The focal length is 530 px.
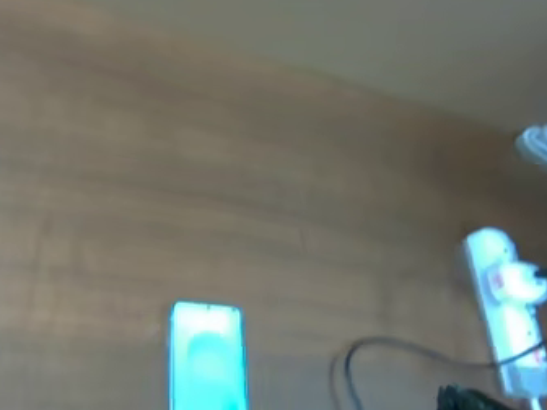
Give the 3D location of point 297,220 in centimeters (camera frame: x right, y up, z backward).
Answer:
(2.4, -1.8, -60.0)

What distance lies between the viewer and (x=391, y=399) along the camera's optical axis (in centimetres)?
54.8

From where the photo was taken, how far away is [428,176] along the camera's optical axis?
75.7 centimetres

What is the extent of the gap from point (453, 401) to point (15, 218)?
1.399ft

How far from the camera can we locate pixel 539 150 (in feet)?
3.007

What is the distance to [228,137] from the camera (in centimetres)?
60.8

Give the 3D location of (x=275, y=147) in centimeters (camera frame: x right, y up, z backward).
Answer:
(0.1, 6.8, -63.8)

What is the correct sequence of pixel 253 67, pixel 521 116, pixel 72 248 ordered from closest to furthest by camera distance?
1. pixel 72 248
2. pixel 253 67
3. pixel 521 116

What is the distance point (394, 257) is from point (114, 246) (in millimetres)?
338

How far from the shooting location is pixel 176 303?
47.5 centimetres

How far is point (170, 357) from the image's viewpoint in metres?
0.449

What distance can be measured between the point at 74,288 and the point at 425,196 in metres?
0.483

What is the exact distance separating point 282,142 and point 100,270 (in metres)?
0.285

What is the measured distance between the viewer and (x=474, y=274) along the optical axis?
70.4 centimetres

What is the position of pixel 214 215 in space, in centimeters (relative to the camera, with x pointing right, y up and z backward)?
(-6.3, -1.1, -54.7)

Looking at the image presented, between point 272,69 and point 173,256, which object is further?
point 272,69

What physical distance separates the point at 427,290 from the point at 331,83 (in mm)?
303

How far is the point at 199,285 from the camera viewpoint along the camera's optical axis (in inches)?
19.61

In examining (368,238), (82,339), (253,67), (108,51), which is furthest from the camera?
(253,67)

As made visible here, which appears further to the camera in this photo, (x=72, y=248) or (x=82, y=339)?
(x=72, y=248)

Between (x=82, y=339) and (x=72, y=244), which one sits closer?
(x=82, y=339)

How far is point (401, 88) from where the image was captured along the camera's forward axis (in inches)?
31.19

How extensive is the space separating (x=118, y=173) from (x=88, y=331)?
6.43 inches
